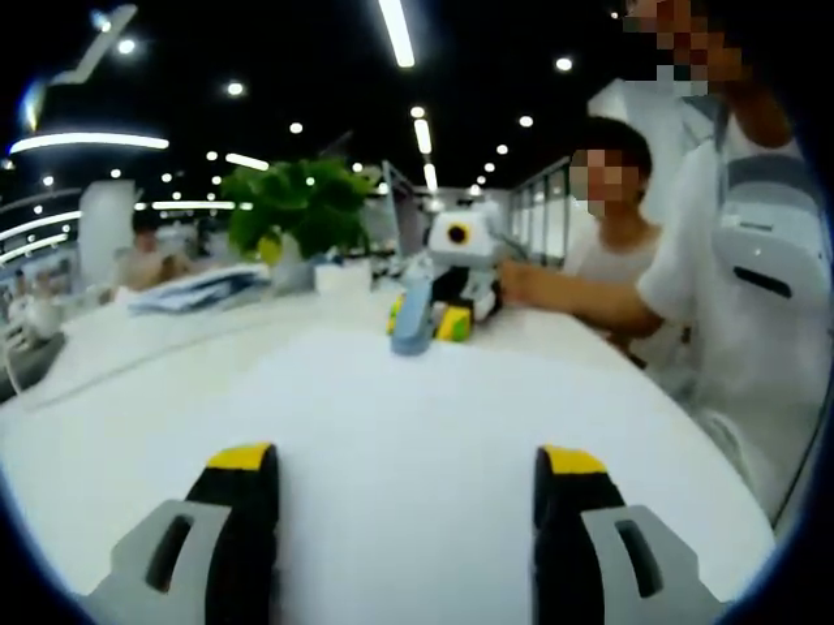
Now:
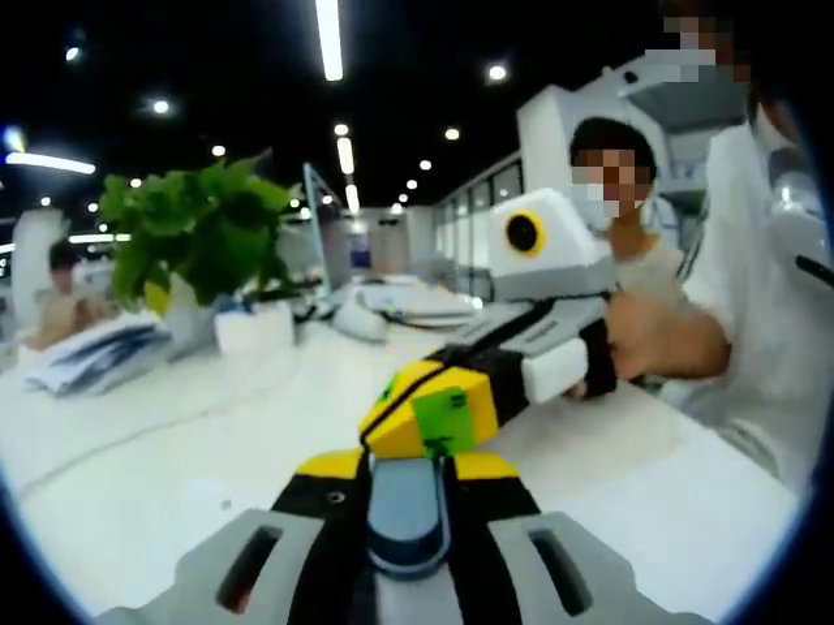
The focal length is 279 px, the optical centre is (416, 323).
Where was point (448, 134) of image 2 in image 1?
[522, 121]
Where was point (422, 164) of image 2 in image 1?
[499, 149]
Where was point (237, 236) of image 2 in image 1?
[335, 213]
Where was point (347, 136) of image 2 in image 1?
[423, 117]
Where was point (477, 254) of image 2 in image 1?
[551, 241]
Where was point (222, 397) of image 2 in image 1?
[320, 311]
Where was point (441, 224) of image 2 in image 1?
[517, 209]
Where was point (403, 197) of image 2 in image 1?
[481, 179]
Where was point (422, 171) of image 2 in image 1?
[500, 155]
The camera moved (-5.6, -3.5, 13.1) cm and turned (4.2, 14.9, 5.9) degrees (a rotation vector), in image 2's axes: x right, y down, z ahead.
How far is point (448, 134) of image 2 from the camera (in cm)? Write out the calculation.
In image 1: (522, 121)
Lens distortion: too large to triangulate
Depth by eye ≈ 323.5 cm
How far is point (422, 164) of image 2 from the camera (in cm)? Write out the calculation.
In image 1: (499, 149)
Lens distortion: too large to triangulate
Depth by eye ≈ 457.5 cm
